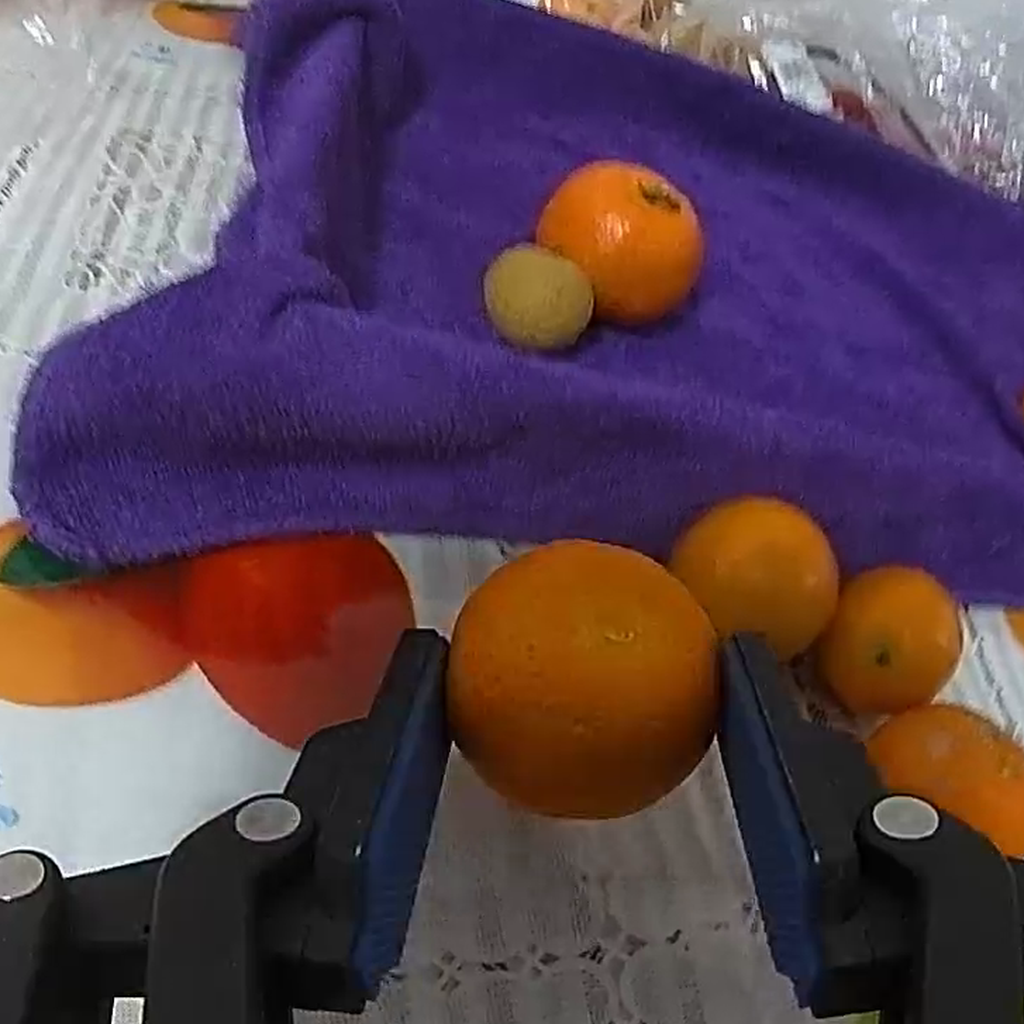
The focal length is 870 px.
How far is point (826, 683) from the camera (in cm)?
16.7
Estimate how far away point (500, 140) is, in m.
0.274
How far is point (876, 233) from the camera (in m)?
0.347
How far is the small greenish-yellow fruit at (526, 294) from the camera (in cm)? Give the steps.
Physical size: about 2.6 cm
Opposite edges: (485, 278), (590, 320)
Size in the image = sqrt((590 - 485)^2 + (320 - 278)^2) = 113 px
Depth = focal length * physical size / size in the image = 870 * 2.6 / 113 = 20.0 cm
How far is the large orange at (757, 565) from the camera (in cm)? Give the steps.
Physical size: about 3.2 cm
Opposite edges: (713, 507), (814, 641)
Size in the image = sqrt((814 - 713)^2 + (641 - 507)^2) = 168 px
Depth = focal length * physical size / size in the image = 870 * 3.2 / 168 = 16.6 cm
